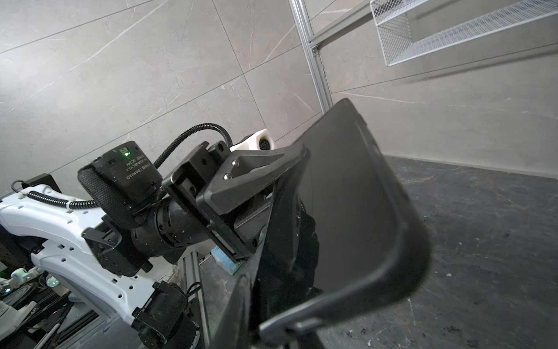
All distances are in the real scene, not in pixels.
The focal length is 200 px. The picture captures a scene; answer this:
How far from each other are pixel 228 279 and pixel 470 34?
0.68 m

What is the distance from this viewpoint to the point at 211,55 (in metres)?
0.62

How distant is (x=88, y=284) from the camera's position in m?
0.32

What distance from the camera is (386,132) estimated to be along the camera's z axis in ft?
2.16

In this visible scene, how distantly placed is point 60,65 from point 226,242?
2.132ft

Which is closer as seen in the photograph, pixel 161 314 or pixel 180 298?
pixel 161 314

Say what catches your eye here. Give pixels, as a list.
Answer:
- dark screen (347,196)

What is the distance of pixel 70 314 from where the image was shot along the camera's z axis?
27.48 inches

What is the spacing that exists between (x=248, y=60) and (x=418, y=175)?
61.4cm

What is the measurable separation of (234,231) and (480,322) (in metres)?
0.36

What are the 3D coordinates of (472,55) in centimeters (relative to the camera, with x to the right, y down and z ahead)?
(42.2, -22.9, 40.4)

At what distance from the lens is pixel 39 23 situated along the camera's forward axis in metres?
0.45

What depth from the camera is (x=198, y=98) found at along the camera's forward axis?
2.042 feet

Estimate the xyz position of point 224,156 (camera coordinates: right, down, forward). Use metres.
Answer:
(-0.042, -0.016, 0.185)

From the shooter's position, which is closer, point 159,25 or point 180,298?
point 180,298

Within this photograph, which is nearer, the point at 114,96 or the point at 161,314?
the point at 161,314

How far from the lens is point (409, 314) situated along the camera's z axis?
299mm

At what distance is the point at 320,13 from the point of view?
2.136 ft
